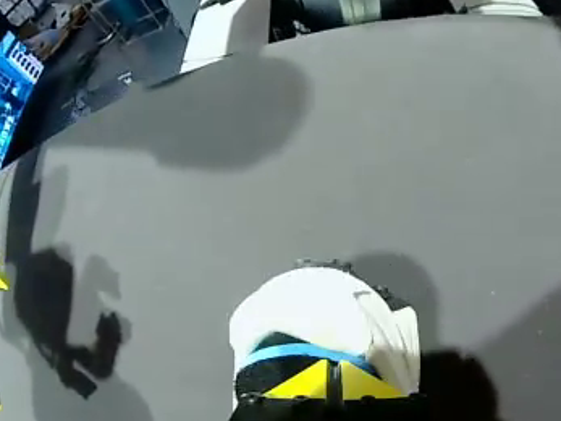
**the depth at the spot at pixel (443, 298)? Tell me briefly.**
The depth of the spot at pixel (443, 298) is 193 millimetres.

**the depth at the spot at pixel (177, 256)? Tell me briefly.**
The depth of the spot at pixel (177, 256) is 271 millimetres.

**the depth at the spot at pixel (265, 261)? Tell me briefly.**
The depth of the spot at pixel (265, 261) is 243 millimetres.

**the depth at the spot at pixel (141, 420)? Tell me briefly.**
The depth of the spot at pixel (141, 420) is 230 millimetres.

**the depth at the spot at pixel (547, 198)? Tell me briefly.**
The depth of the spot at pixel (547, 198) is 190 millimetres.

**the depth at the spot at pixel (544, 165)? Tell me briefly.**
The depth of the spot at pixel (544, 165) is 199 millimetres.

